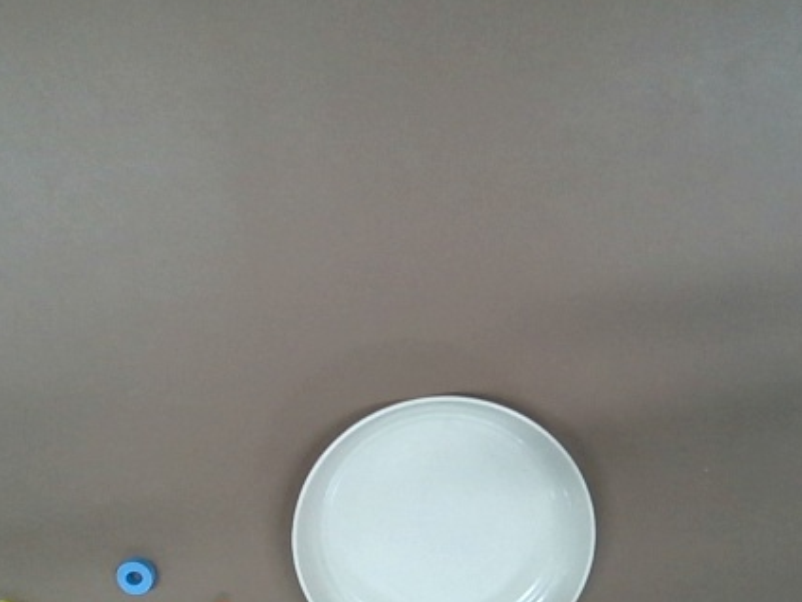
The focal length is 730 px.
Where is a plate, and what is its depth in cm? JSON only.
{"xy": [447, 515], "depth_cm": 49.6}
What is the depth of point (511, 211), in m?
0.450
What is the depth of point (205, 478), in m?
0.492
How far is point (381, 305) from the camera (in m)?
0.464
